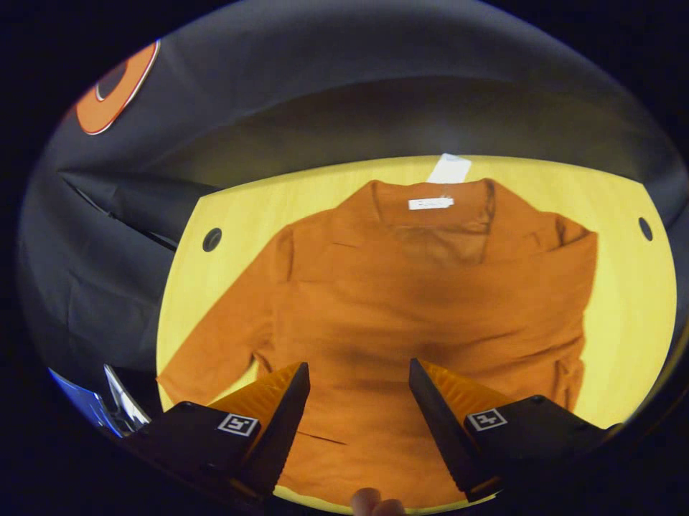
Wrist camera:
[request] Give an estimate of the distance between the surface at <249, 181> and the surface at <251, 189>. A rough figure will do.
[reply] 1 in.
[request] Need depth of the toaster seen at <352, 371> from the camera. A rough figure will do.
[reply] I can't tell, because I don't see any toaster.
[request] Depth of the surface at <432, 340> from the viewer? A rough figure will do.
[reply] 8 in.
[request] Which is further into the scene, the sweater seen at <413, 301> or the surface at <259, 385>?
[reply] The sweater seen at <413, 301>.
